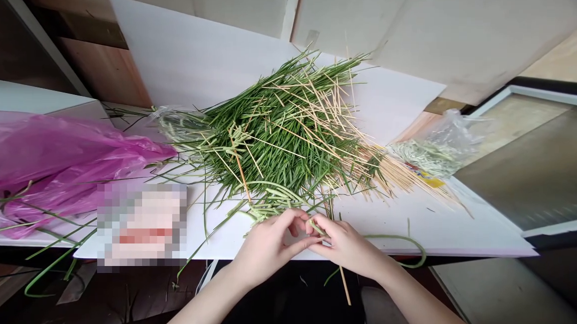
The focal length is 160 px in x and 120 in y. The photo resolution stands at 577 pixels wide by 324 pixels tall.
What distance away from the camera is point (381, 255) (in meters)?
0.224

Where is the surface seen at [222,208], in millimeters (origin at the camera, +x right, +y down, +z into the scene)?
(-134, 126, 333)

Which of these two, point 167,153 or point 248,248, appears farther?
point 167,153

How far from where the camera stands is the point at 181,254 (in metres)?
0.267

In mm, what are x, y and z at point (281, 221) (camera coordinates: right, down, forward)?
(-9, 110, 223)

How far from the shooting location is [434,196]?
517mm

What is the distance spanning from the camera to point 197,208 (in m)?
0.327

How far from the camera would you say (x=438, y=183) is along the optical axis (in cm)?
55.5

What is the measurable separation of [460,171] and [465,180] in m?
0.063

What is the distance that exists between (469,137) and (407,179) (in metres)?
0.243

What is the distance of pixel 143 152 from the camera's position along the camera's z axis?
38.4 centimetres

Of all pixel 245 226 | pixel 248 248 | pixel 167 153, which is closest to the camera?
pixel 248 248

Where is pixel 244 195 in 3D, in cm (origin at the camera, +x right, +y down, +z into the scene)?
(-9.9, 10.1, 36.8)

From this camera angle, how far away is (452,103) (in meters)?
0.642

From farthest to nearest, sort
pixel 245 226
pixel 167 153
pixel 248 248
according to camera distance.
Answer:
pixel 167 153 → pixel 245 226 → pixel 248 248

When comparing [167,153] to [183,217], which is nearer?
[183,217]

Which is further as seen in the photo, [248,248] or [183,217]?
[183,217]

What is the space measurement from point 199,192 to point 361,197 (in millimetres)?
414

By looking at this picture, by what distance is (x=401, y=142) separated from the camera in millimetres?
764

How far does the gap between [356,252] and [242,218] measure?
213 mm

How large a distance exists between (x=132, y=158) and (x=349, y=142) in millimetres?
560

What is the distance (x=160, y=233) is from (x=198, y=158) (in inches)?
8.69

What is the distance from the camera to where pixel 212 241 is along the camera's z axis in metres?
0.282
